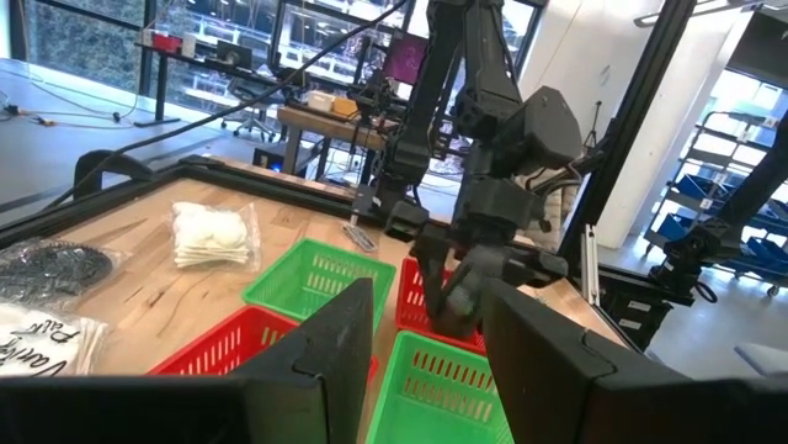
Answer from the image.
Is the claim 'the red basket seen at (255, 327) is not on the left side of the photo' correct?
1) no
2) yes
1) no
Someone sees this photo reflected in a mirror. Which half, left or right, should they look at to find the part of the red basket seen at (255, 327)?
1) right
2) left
1) right
